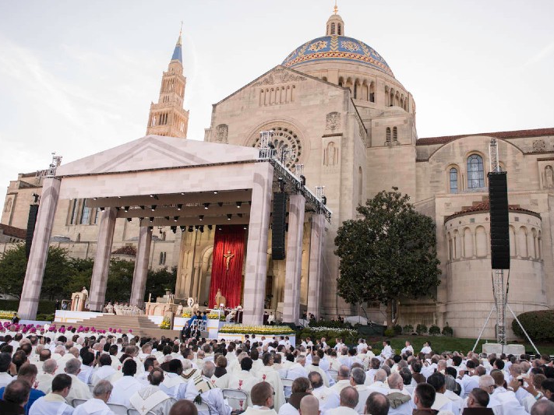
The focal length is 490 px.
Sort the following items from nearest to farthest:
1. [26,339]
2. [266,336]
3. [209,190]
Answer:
[26,339] → [266,336] → [209,190]

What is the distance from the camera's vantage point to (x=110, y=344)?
12.9m

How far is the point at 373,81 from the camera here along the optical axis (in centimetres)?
5697

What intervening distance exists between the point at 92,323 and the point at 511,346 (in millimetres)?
23667

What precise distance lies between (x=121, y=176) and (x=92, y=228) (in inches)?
1550

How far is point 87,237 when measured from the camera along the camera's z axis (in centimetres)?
6851

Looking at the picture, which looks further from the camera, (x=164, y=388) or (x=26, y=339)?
(x=26, y=339)

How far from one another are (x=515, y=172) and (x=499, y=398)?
42860mm

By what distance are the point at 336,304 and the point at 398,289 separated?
672 centimetres

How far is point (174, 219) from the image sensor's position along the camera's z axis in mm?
41076

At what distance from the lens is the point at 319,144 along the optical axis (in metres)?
44.4

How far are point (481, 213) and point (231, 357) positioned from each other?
2726cm

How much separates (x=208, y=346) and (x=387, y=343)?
8.70 metres

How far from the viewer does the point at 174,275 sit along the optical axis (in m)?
53.4

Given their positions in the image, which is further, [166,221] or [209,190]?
[166,221]

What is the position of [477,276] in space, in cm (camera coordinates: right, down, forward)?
(1338, 458, 3323)

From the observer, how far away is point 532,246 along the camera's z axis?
32.7 metres

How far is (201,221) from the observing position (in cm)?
4066

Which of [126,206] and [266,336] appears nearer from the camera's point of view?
[266,336]

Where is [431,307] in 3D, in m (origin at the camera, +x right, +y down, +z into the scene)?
(11.44, 7.40, 36.82)

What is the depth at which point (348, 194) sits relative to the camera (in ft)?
139

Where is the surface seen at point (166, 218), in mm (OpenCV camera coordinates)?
(-9338, 919, 41371)

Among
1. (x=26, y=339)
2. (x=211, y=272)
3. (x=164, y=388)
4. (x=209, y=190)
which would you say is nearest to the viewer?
(x=164, y=388)
